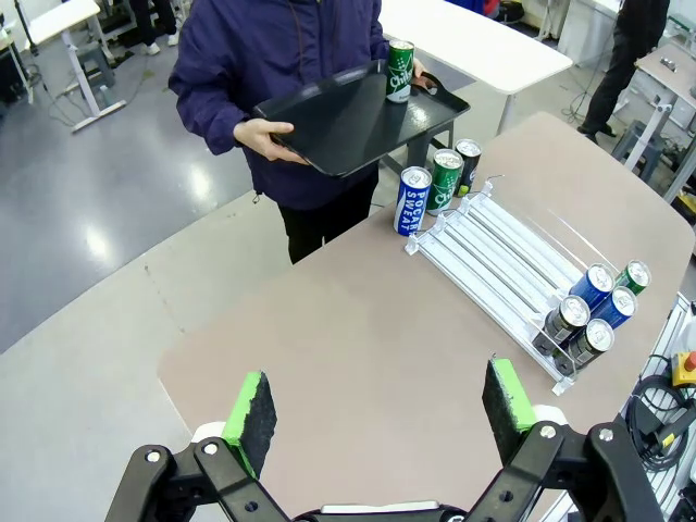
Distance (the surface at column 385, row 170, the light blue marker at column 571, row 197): not in view
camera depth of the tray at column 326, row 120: 0.7 meters
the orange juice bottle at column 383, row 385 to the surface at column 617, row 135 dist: not in view
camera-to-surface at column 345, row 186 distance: 1.0 meters
